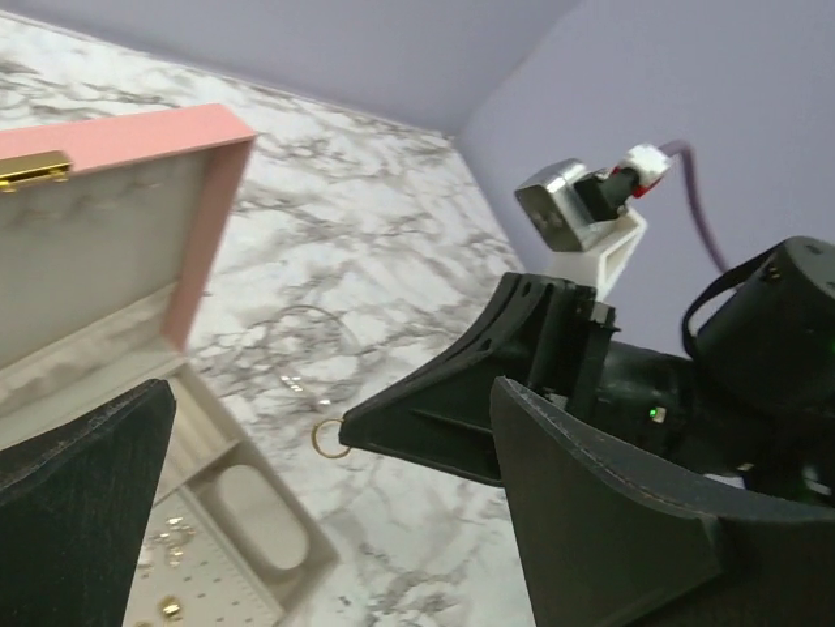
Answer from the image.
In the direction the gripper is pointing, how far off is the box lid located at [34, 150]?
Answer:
About 8.9 cm along the axis.
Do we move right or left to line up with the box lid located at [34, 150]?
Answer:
From what I can see, left.
